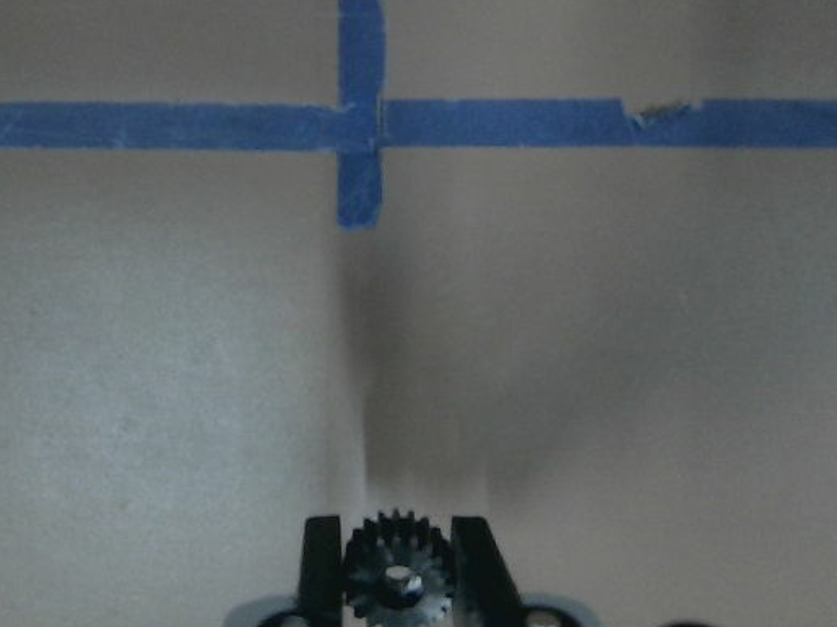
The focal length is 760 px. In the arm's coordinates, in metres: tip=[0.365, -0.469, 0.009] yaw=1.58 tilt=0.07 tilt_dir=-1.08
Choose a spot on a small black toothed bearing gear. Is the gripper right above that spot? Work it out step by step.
Small black toothed bearing gear: pixel (394, 577)
Going straight down, the gripper lands at: (395, 564)
Gap right in the image ≈ 0.000 m
Gap up in the image ≈ 0.004 m
Image right, in the arm's axes = (cos(yaw), sin(yaw)) = (cos(1.58), sin(1.58)) = (-0.009, 1.000)
Image up, in the arm's axes = (-sin(yaw), cos(yaw)) = (-1.000, -0.009)
Move = gap right × image right + gap up × image up = 0.000 × (-0.009, 1.000) + 0.004 × (-1.000, -0.009) = (-0.004, 0.000) m
New position = tip + move = (0.365, -0.469) + (-0.004, 0.000) = (0.361, -0.469) m
Distance to move = √((-0.004)² + 0.000²) = 0.004 m
Lined up (within 0.02 m)? 0.004 < 0.02, so yes
